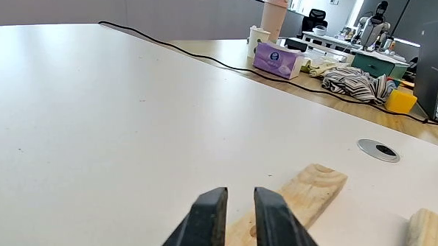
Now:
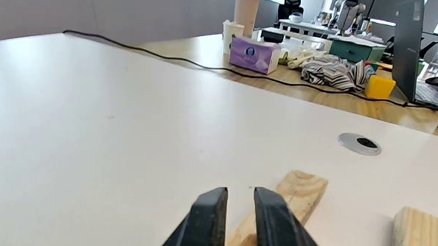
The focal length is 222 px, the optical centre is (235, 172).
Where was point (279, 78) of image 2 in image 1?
[300, 84]
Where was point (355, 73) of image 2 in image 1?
[377, 86]
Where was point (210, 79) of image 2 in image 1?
[234, 78]
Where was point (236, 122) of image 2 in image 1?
[258, 118]
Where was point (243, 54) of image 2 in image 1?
[267, 58]
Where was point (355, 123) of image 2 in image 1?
[374, 131]
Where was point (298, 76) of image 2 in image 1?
[319, 84]
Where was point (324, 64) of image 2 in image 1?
[346, 75]
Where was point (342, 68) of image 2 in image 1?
[364, 80]
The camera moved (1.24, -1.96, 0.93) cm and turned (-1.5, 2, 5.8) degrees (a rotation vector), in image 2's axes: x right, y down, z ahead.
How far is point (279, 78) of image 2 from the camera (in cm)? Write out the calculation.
Same point in image 1: (300, 84)
Lens distortion: small
Without the rotation = (300, 84) rotated by (1.5, -2, -5.8) degrees = (283, 72)
Shift in y = 72 - 78 = -6 px, too small to triangulate
Estimated depth: about 59.8 cm
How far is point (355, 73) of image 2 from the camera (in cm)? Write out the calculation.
Same point in image 1: (377, 86)
Lens distortion: small
Without the rotation = (377, 86) rotated by (1.5, -2, -5.8) degrees = (358, 68)
Shift in y = 68 - 73 = -5 px, too small to triangulate
Estimated depth: about 61.2 cm
